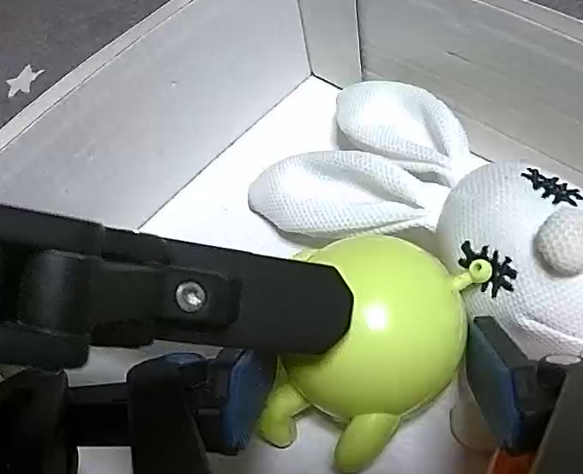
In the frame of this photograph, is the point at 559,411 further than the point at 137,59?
No

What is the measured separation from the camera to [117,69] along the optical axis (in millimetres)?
197

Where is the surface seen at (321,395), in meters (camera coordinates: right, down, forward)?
(0.006, 0.034, 0.136)

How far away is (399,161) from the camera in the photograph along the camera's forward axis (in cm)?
19.2

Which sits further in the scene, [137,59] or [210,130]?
[210,130]

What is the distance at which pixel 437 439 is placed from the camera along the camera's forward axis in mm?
172

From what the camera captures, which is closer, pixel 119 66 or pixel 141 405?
pixel 141 405

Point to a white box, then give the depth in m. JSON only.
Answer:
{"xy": [217, 30], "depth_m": 0.218}

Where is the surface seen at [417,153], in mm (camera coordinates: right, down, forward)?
(38, -25, 190)

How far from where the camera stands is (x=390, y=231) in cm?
18.4

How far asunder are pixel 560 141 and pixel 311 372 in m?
0.115

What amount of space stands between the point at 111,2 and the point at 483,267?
0.922 ft

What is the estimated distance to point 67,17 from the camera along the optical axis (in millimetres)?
345

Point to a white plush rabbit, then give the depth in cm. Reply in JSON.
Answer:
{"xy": [551, 261], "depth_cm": 14.1}

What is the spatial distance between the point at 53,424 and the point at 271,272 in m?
0.055

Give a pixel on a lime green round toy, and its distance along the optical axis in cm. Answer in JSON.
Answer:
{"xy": [397, 339], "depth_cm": 12.9}

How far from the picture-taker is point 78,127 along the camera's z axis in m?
0.197

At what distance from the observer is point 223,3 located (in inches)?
8.39

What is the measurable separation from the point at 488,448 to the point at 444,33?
0.129 m

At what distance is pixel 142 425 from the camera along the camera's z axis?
0.082 m
